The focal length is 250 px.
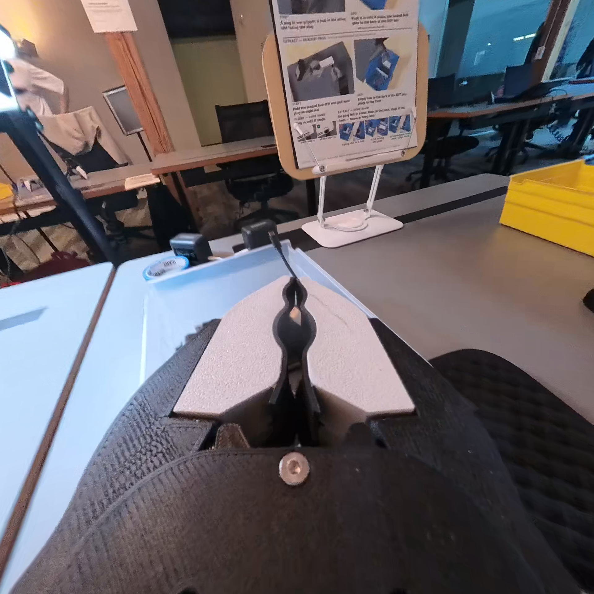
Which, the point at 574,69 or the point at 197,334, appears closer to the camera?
the point at 197,334

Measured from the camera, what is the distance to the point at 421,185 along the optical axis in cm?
258.4

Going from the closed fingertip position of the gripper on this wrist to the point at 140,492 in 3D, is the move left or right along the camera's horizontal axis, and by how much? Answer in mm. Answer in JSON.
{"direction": "left", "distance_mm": 28}

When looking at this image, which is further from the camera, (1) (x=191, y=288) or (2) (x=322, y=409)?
(1) (x=191, y=288)

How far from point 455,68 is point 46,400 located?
637.9 cm

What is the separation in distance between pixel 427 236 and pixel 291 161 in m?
0.344

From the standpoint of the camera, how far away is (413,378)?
0.072m

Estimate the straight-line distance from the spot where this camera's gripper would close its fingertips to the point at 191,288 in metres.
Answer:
0.266

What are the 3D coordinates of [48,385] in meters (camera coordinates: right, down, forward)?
(-0.333, 0.118, 0.333)

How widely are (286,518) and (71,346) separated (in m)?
0.492

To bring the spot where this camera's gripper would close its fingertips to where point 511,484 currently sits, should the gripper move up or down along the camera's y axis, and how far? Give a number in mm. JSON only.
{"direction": "down", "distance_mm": 48}

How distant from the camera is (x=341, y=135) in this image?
500mm

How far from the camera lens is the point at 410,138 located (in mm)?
544

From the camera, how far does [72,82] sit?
168.85 inches

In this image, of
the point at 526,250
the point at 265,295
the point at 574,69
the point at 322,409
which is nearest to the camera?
the point at 322,409

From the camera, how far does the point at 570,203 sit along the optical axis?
0.439 m

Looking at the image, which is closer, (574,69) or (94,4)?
(94,4)

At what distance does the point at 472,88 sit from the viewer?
4.265 meters

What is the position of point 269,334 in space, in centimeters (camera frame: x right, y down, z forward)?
(-1.0, 1.3, 8.7)

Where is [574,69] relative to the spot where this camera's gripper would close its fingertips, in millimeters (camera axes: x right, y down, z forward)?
(3966, -3248, 3419)

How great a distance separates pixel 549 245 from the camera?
48.6 centimetres

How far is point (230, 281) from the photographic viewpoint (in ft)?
1.249

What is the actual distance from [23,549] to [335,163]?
0.654 metres

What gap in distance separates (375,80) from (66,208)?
1.389 meters

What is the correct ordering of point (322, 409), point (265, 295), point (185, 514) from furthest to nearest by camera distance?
1. point (265, 295)
2. point (322, 409)
3. point (185, 514)

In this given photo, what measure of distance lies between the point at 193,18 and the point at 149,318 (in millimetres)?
7277

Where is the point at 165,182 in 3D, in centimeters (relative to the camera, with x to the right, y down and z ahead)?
(-96.3, -84.2, 183.2)
